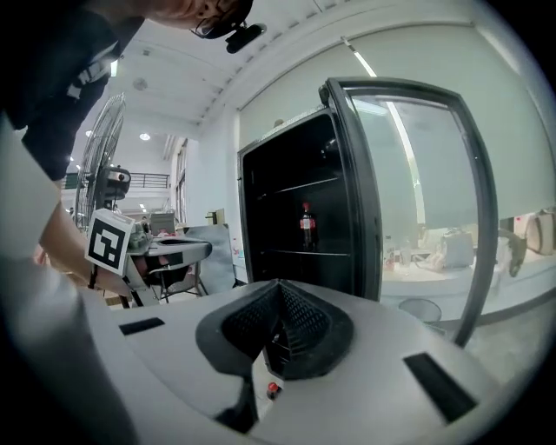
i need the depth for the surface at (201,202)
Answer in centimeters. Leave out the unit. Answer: 222.8
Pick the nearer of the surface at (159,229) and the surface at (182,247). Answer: surface at (182,247)
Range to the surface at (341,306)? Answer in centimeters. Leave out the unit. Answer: 6.9
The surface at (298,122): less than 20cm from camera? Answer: No.
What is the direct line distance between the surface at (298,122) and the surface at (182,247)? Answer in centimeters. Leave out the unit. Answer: 38.4
